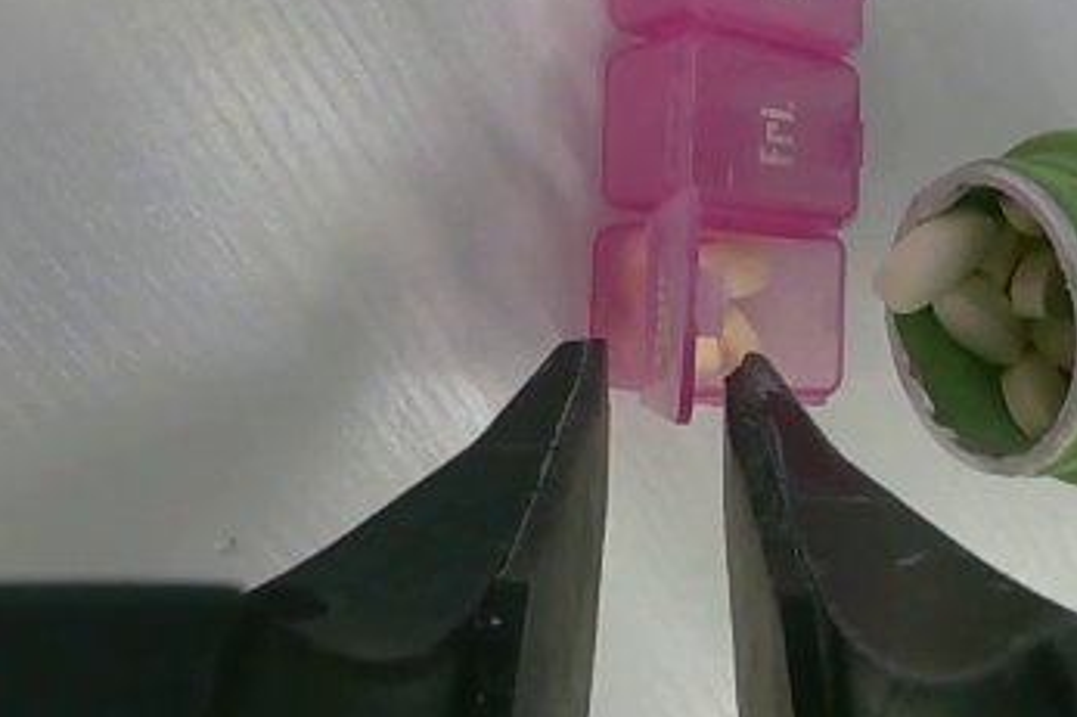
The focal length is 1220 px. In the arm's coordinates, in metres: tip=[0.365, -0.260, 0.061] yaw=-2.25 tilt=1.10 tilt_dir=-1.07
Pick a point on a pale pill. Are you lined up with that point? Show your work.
Pale pill: at (941, 249)
Going straight down, the gripper lands at: (497, 377)
Gap right in the image ≈ 0.037 m
Gap up in the image ≈ 0.017 m
Image right, in the arm's axes = (cos(yaw), sin(yaw)) = (cos(-2.25), sin(-2.25)) = (-0.628, -0.778)
Image up, in the arm's axes = (-sin(yaw), cos(yaw)) = (0.778, -0.628)
Move = gap right × image right + gap up × image up = 0.037 × (-0.628, -0.778) + 0.017 × (0.778, -0.628) = (-0.010, -0.039) m
New position = tip + move = (0.365, -0.260) + (-0.010, -0.039) = (0.355, -0.299) m
Length of the move = √((-0.010)² + (-0.039)²) = 0.040 m
Lined up (within 0.02 m)? 0.040 ≥ 0.02, so no
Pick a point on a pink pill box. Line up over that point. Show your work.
Pink pill box: at (693, 296)
Going straight down, the gripper lands at: (497, 377)
Gap right in the image ≈ 0.016 m
Gap up in the image ≈ 0.012 m
Image right, in the arm's axes = (cos(yaw), sin(yaw)) = (cos(-2.25), sin(-2.25)) = (-0.628, -0.778)
Image up, in the arm's axes = (-sin(yaw), cos(yaw)) = (0.778, -0.628)
Move = gap right × image right + gap up × image up = 0.016 × (-0.628, -0.778) + 0.012 × (0.778, -0.628) = (-0.001, -0.020) m
New position = tip + move = (0.365, -0.260) + (-0.001, -0.020) = (0.364, -0.280) m
Length of the move = √((-0.001)² + (-0.020)²) = 0.02002 m
Lined up already (within 0.02 m)? 0.02002 ≥ 0.02, so no
